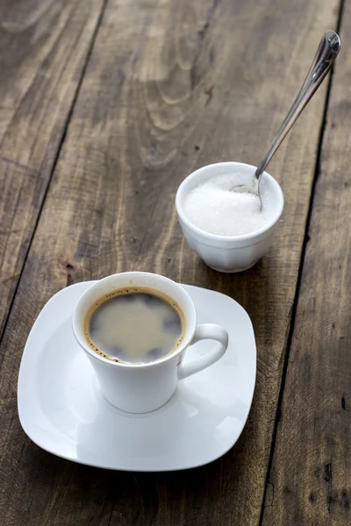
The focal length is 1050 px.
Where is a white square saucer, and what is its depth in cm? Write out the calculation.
Position in the image: (119, 432)
Opposite edges: (17, 395), (253, 394)
Apparent span = √((253 − 17)² + (395 − 394)²) = 236 px
Physical span ≈ 13.7 cm
Distance from the camera = focal length × physical span ÷ apparent span = 1050 × 13.7 ÷ 236 = 61.0 cm
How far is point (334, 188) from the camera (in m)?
0.748
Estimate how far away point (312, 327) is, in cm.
67.0
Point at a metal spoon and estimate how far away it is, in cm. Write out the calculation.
Position in the image: (299, 103)
Opposite edges: (248, 192), (336, 34)
Apparent span = √((336 − 248)² + (192 − 34)²) = 181 px
Physical span ≈ 11.0 cm
Distance from the camera = focal length × physical span ÷ apparent span = 1050 × 11.0 ÷ 181 = 63.8 cm
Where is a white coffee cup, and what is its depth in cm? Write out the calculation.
Position in the image: (154, 373)
Opposite edges: (115, 275), (169, 396)
Apparent span = √((169 − 115)² + (396 − 275)²) = 133 px
Physical span ≈ 7.5 cm
Distance from the camera = focal length × physical span ÷ apparent span = 1050 × 7.5 ÷ 133 = 59.2 cm
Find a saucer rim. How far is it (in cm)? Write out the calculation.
Position in the image: (141, 469)
Opposite edges: (18, 406), (254, 388)
Apparent span = √((254 − 18)² + (406 − 388)²) = 237 px
Physical span ≈ 13.3 cm
Distance from the camera = focal length × physical span ÷ apparent span = 1050 × 13.3 ÷ 237 = 58.9 cm
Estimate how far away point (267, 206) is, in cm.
67.9
